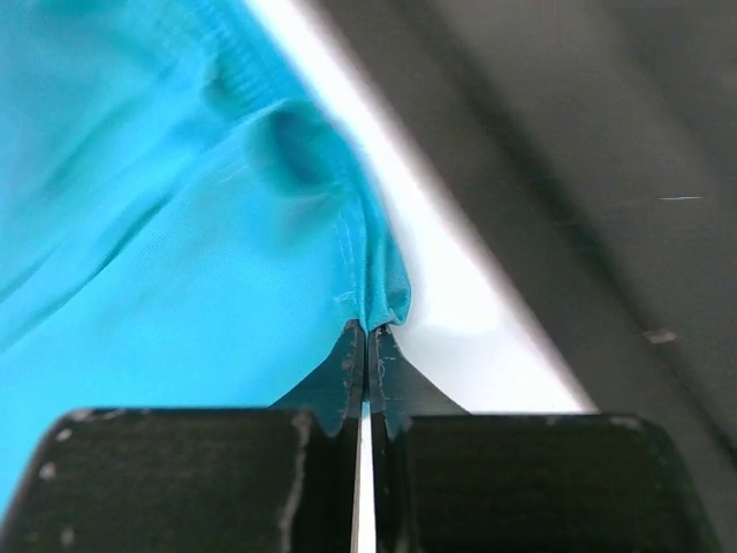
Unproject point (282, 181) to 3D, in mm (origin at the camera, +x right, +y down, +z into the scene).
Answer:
(-33, -36, 165)

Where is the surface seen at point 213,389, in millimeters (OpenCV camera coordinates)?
(-71, 49, 199)

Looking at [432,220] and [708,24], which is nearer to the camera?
[708,24]

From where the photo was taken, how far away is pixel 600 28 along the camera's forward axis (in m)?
0.126

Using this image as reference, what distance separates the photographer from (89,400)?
0.219 metres

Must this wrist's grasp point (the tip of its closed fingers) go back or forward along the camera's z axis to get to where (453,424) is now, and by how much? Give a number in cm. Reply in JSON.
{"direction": "back", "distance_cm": 11.5}

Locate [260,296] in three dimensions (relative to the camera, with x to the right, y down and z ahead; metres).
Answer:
(-0.045, 0.007, 0.182)

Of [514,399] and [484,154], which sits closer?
[484,154]

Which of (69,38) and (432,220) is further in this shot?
(69,38)

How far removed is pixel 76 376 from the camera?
0.217m

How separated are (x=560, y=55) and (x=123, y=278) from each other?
0.189 metres

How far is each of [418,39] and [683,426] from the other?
155 millimetres

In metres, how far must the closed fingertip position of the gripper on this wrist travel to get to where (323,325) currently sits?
0.032

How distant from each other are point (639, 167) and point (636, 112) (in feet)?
0.052

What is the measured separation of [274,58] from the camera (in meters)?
0.162

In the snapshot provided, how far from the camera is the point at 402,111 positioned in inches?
5.99

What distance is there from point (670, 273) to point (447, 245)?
0.070 m

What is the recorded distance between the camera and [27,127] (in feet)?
0.645

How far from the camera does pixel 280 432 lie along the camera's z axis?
3.4cm

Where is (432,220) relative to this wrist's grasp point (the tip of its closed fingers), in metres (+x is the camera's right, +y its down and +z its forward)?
(0.023, -0.039, 0.011)

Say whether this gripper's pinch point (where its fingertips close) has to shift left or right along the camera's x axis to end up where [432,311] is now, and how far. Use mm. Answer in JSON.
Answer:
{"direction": "right", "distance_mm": 24}

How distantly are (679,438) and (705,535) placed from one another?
5.95 inches

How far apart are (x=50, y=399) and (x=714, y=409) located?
0.286 metres

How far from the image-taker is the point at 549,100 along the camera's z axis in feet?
0.446

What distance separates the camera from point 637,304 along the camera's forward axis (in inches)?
5.66

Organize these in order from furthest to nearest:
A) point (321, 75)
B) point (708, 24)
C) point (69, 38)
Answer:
point (69, 38) > point (321, 75) > point (708, 24)

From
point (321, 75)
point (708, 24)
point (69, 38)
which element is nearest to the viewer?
point (708, 24)
